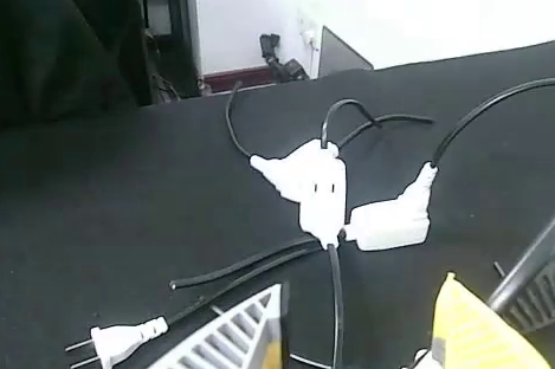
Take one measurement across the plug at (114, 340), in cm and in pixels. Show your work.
True size ≈ 2.0 cm
Edges: (106, 328), (127, 357)
Apparent size = √((127 − 106)² + (357 − 328)²) = 36 px
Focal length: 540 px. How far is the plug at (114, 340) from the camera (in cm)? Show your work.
Distance = focal length × true size / apparent size = 540 × 2.0 / 36 = 30.0 cm
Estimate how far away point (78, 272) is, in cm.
33.7
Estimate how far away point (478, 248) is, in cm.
37.6
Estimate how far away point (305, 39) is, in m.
1.470
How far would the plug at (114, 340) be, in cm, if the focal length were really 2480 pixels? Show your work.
Distance = focal length × true size / apparent size = 2480 × 2.0 / 36 = 137.8 cm
